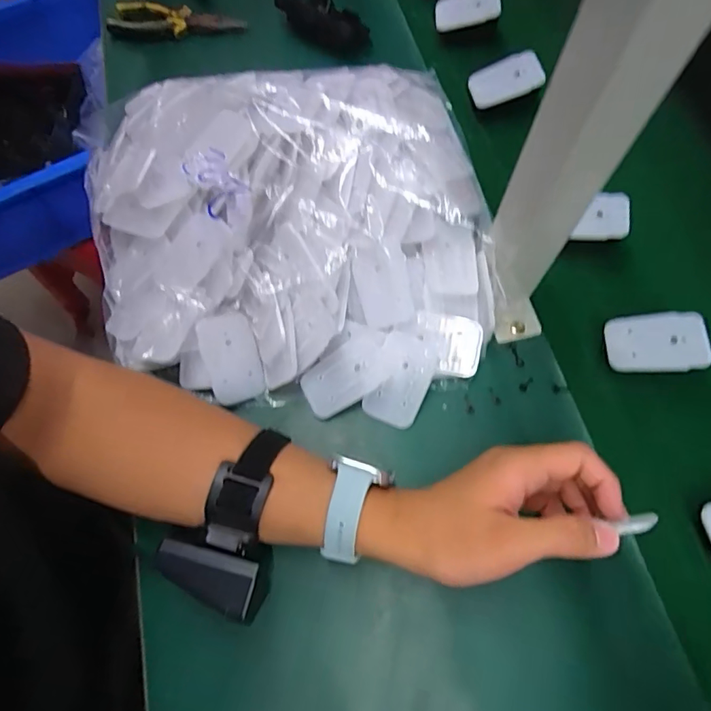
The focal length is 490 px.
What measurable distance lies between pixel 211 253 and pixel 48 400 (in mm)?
157

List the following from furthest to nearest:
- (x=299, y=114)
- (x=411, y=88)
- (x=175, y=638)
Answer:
(x=411, y=88)
(x=299, y=114)
(x=175, y=638)

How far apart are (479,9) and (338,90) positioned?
0.755 feet

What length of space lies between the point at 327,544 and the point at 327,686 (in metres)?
0.11

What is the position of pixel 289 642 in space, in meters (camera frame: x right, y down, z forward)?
(-0.045, 0.196, 0.348)

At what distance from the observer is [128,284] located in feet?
1.31

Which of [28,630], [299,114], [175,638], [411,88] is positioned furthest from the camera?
[411,88]

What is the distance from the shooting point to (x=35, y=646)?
1.051ft

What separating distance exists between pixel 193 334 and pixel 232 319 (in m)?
0.03

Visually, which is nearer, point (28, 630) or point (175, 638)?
point (28, 630)

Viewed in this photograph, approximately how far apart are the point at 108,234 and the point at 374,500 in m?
0.32

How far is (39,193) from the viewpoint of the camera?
2.179ft

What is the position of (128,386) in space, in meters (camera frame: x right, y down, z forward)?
(-0.152, 0.020, 0.331)

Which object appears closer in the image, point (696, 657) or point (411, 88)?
point (696, 657)

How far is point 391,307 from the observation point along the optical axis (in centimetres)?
39.1

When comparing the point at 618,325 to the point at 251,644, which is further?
the point at 618,325

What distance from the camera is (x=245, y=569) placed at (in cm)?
30.2

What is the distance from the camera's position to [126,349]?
38.0 centimetres

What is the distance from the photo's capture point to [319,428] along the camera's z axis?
0.39m

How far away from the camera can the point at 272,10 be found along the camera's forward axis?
0.54 m

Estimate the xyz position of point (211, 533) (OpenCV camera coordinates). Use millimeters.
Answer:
(-90, 111, 314)

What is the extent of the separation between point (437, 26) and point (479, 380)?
0.42 meters

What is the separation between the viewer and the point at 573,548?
0.27 m
